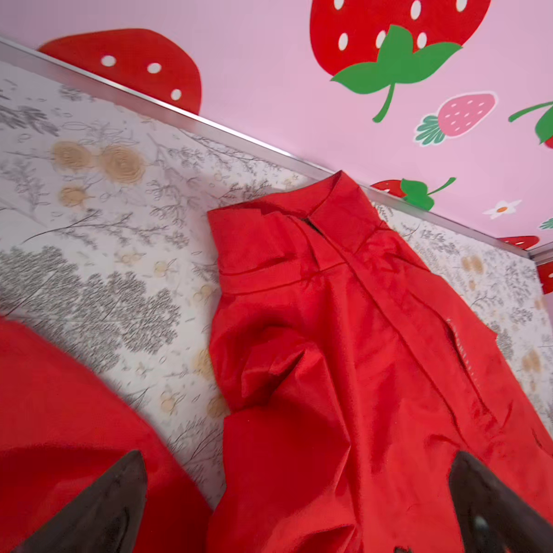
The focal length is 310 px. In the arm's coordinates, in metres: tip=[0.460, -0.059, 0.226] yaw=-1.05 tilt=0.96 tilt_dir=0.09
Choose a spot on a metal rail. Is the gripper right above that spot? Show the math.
Metal rail: pixel (205, 127)
Spot straight below the gripper: (178, 428)
Error right in the picture ≈ -0.014 m (measured in the arm's xy plane; from this camera angle, the point appears right of the landing spot)
Error up in the picture ≈ 0.300 m
Picture right, in the arm's axes = (cos(yaw), sin(yaw)) = (cos(-1.05), sin(-1.05)) = (0.498, -0.867)
Picture up, in the arm's axes = (-sin(yaw), cos(yaw)) = (0.867, 0.498)
Move = error right · picture right + error up · picture up = -0.014 · (0.498, -0.867) + 0.300 · (0.867, 0.498) = (0.253, 0.162) m
Goal = tip + move = (0.460, -0.059) + (0.253, 0.162) = (0.713, 0.103) m
Length of the move = √(0.253² + 0.162²) = 0.300 m
Lined up (within 0.02 m)? 0.300 ≥ 0.02, so no
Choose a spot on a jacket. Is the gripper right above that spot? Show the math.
Jacket: pixel (348, 358)
Spot straight below the gripper: (178, 428)
Error right in the picture ≈ 0.135 m
Error up in the picture ≈ 0.056 m
Picture right, in the arm's axes = (cos(yaw), sin(yaw)) = (cos(-1.05), sin(-1.05)) = (0.498, -0.867)
Picture up, in the arm's axes = (-sin(yaw), cos(yaw)) = (0.867, 0.498)
Move = error right · picture right + error up · picture up = 0.135 · (0.498, -0.867) + 0.056 · (0.867, 0.498) = (0.116, -0.089) m
Goal = tip + move = (0.460, -0.059) + (0.116, -0.089) = (0.576, -0.148) m
Length of the move = √(0.116² + (-0.089)²) = 0.146 m
Lined up (within 0.02 m)? 0.146 ≥ 0.02, so no
